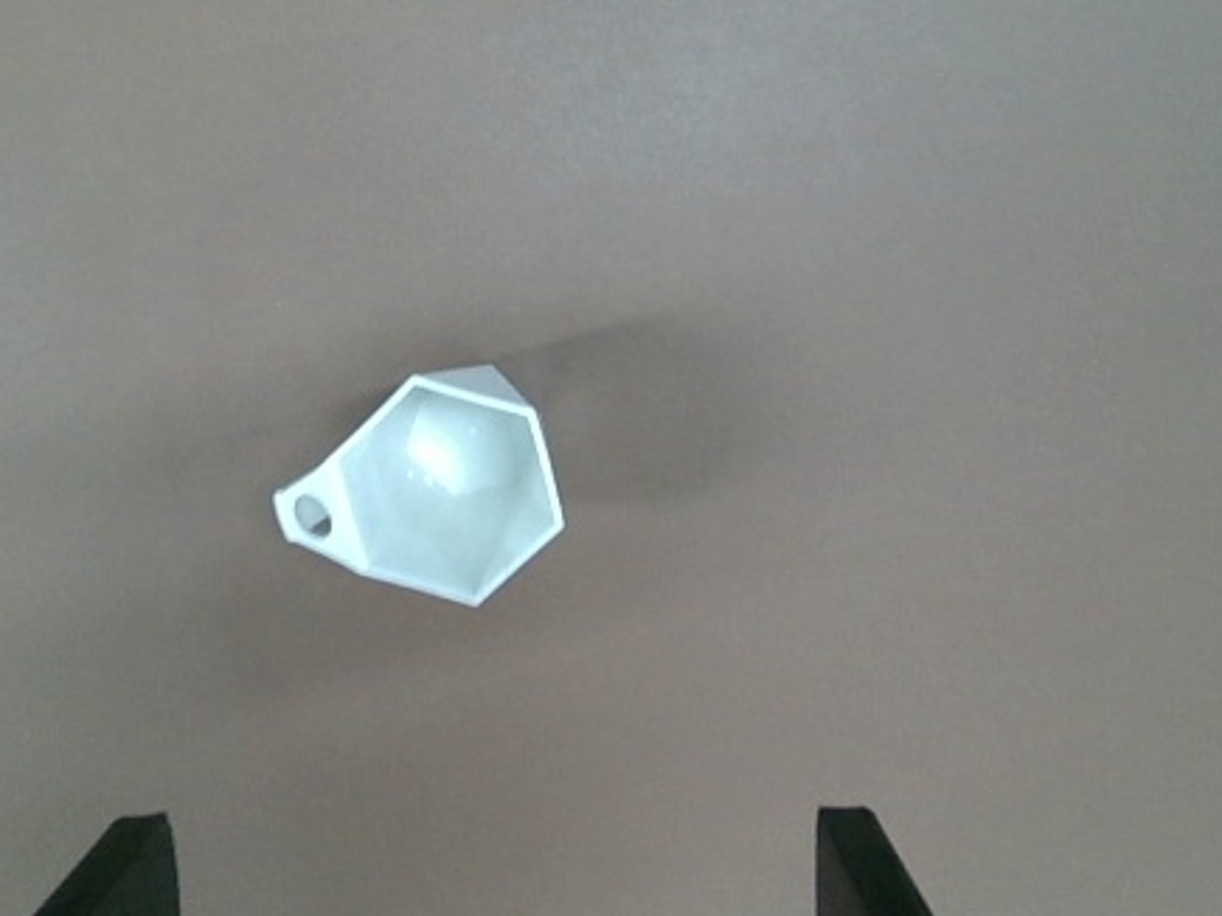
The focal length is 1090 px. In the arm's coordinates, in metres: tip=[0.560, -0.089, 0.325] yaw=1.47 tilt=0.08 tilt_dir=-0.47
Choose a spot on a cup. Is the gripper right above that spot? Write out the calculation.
Cup: at (436, 495)
Going straight down, the gripper lands at: (559, 427)
Error right in the picture: about -0.054 m
Error up in the picture: about -0.028 m
Picture right, in the arm's axes = (cos(yaw), sin(yaw)) = (cos(1.47), sin(1.47)) = (0.101, 0.995)
Picture up, in the arm's axes = (-sin(yaw), cos(yaw)) = (-0.995, 0.101)
Move = error right * picture right + error up * picture up = -0.054 * (0.101, 0.995) + (-0.028) * (-0.995, 0.101) = (0.022, -0.057) m
Goal = tip + move = (0.560, -0.089) + (0.022, -0.057) = (0.582, -0.146) m
Distance to move = sqrt(0.022^2 + (-0.057)^2) = 0.061 m
Lined up (within 0.02 m)? 0.061 >= 0.02, so no
